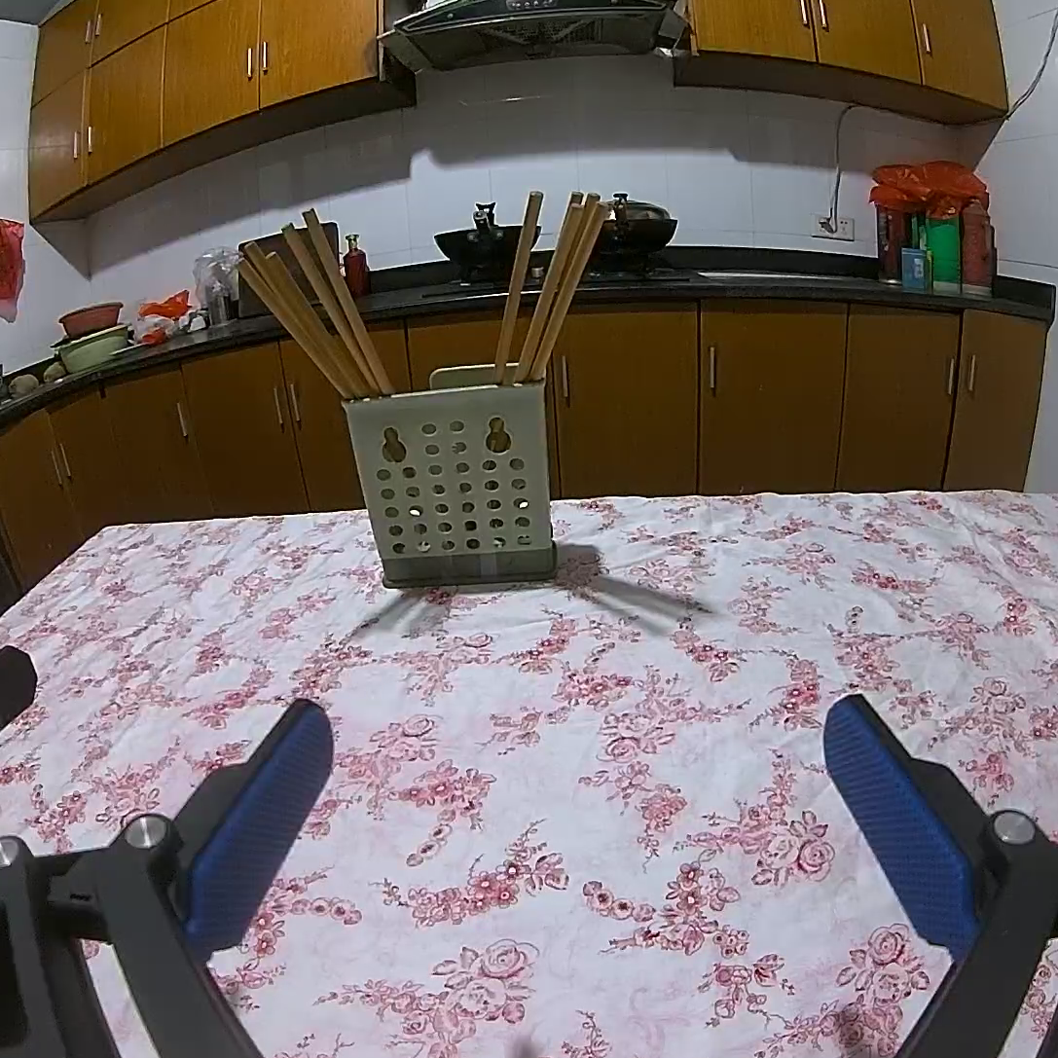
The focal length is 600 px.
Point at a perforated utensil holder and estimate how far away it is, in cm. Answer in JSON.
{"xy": [451, 460], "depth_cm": 37.8}
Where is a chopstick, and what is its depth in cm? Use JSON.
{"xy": [597, 214], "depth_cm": 28.6}
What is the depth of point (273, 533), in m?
0.512
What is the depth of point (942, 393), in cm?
146.8
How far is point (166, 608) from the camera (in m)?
0.394
